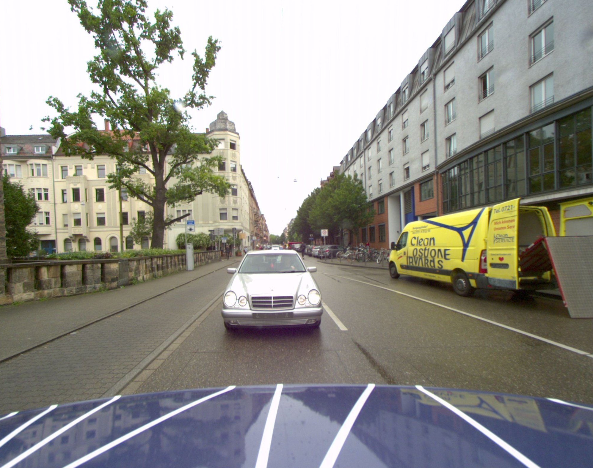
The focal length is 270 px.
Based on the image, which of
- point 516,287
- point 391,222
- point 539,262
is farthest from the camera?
point 391,222

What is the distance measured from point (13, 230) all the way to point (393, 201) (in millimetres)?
34397

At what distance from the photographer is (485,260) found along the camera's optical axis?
6.98 meters

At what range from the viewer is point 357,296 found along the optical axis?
8.75 meters

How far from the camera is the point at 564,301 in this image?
18.4ft

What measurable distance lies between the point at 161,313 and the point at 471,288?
321 inches

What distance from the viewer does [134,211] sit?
38485mm

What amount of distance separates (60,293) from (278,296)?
24.6ft

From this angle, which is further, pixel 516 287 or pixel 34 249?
pixel 34 249

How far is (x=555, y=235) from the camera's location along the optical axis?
23.9ft

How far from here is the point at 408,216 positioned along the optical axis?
1233 inches

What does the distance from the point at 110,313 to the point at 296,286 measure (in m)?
5.02

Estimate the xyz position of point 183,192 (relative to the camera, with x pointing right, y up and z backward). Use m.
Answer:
(-10.19, 3.63, -23.87)

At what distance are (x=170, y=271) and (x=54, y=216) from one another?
38.0 metres

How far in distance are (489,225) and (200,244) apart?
120 ft

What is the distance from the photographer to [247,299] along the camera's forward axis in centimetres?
431

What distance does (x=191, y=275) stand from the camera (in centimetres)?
1482

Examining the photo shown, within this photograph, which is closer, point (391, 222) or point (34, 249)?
point (34, 249)

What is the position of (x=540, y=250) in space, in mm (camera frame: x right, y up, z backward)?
(5229, -380, -6167)

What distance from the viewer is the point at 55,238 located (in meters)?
38.1

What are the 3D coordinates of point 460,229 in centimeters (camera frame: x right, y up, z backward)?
(468, 9, -808)

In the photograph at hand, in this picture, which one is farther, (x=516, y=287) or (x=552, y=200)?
(x=552, y=200)

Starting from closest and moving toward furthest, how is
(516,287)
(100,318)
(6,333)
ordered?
(6,333)
(100,318)
(516,287)
